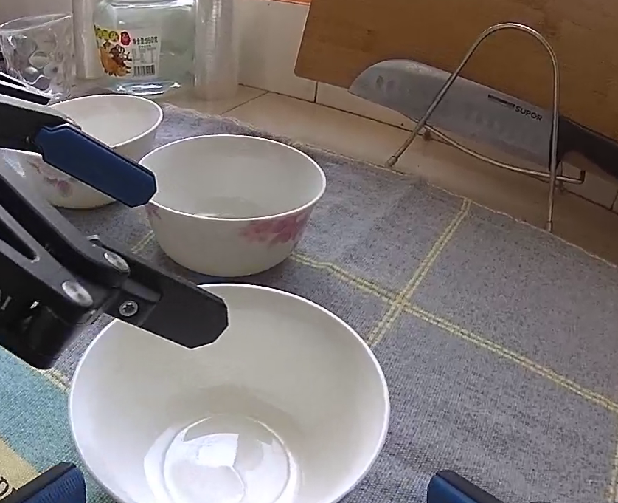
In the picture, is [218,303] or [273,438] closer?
[218,303]

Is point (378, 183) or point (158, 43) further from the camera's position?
point (158, 43)

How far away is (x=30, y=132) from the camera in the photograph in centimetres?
19.3

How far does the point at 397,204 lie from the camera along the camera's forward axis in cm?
40.3

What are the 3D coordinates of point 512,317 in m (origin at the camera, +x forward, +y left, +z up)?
(0.316, -0.123, -0.036)

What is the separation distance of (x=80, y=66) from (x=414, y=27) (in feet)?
1.294

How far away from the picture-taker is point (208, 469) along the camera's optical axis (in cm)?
17.9

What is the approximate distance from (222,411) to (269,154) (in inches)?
7.62

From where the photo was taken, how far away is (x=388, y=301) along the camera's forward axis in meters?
0.311

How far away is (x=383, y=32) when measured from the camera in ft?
1.459

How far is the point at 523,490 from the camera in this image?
0.700ft

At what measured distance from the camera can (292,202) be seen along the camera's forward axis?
336 millimetres

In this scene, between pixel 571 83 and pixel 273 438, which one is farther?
pixel 571 83

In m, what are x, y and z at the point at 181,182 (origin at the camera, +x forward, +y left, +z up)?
(0.339, 0.078, 0.044)

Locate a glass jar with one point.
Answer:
(144,31)

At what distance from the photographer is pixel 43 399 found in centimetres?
22.0

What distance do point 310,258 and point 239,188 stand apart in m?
0.067

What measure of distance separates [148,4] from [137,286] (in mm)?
473
